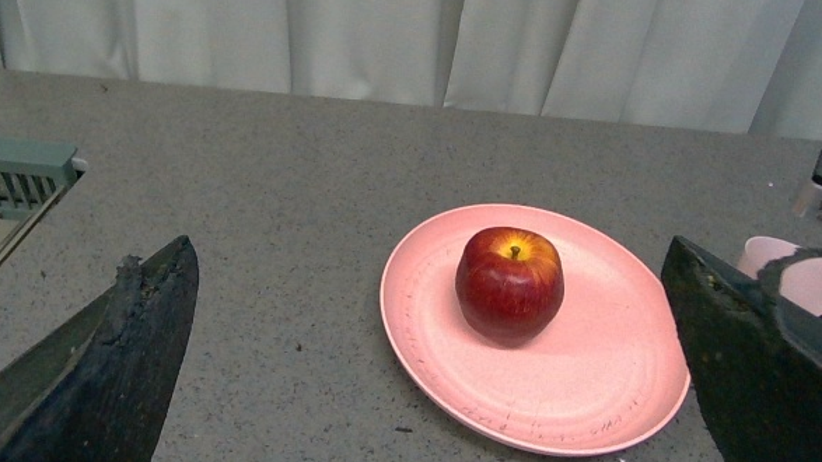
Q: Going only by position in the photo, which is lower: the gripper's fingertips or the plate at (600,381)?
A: The plate at (600,381) is lower in the photo.
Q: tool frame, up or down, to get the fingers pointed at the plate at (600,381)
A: Move the gripper down.
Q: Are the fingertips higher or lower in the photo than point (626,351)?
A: The fingertips are higher in the photo.
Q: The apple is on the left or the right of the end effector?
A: Pretty sure it's right.
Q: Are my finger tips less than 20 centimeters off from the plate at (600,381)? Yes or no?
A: no
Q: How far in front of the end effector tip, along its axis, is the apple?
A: Close to 20.6 centimeters.
